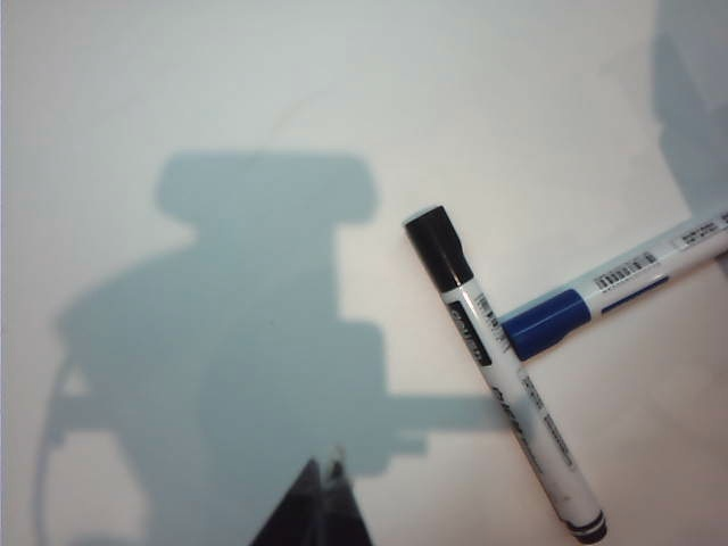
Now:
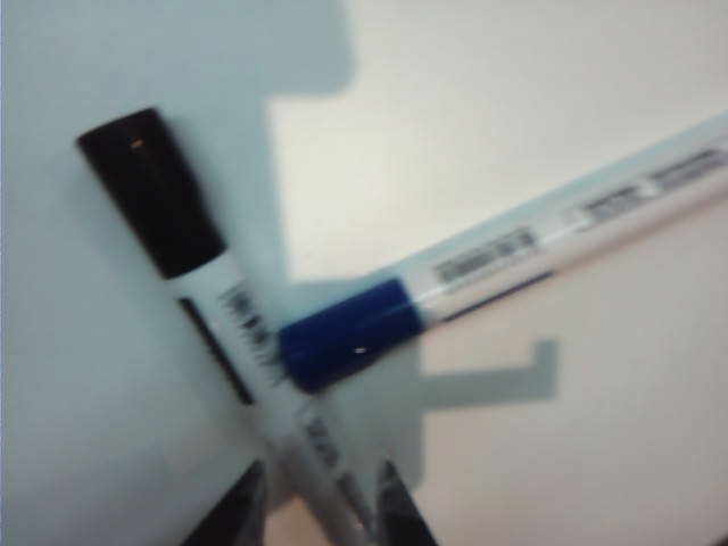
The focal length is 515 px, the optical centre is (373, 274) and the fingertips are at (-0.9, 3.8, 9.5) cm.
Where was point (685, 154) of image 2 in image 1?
out of view
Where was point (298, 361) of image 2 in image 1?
[518, 337]
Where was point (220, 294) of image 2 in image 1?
[473, 299]
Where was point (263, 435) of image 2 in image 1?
[496, 384]
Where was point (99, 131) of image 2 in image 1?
[417, 219]
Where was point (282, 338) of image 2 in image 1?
[504, 327]
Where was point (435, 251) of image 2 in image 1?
[591, 273]
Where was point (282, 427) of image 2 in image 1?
[508, 379]
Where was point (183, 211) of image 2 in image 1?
[453, 256]
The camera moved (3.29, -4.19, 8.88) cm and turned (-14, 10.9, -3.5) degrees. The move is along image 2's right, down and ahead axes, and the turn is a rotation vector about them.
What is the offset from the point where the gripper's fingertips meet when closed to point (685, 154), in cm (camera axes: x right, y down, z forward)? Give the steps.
In image 1: out of view, so can't triangulate
Depth by eye ≈ 11.9 cm
Right of the camera = (x - centre x) * depth / focal length = (685 - 373) * 11.9 / 515 = 7.2 cm
Down from the camera = (y - centre y) * depth / focal length = (154 - 274) * 11.9 / 515 = -2.8 cm
From the fingertips = (right, down, depth) - fingertips = (7.2, -2.8, 11.9) - (-0.9, 3.8, 9.5) = (8.1, -6.6, 2.4) cm
Would closing now pinch that exact spot? no
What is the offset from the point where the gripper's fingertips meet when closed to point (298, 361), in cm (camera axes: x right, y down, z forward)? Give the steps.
In image 1: (518, 337)
Lens distortion: small
Corrected for the turn = (518, 337) rotated by (14, -10.9, 3.5) degrees = (416, 216)
Parallax in y = 216 - 361 = -145 px
Pixels from centre = 216 - 274 = -58 px
Depth = (focal length * move down - pixels from centre * move ahead) / parallax = (515 * (-4.19) - (-58) * 8.88) / (-145) = (-2157.85 - (-515.04)) / (-145) = -1642.81 / (-145) = 11.3 cm
Right of the camera = (x - centre x) * depth / focal length = (298 - 373) * 11.3 / 515 = -1.6 cm
Down from the camera = (y - centre y) * depth / focal length = (361 - 274) * 11.3 / 515 = 1.9 cm
From the fingertips = (right, down, depth) - fingertips = (-1.6, 1.9, 11.3) - (-0.9, 3.8, 9.5) = (-0.7, -1.9, 1.8) cm
Would closing now pinch that exact spot? no
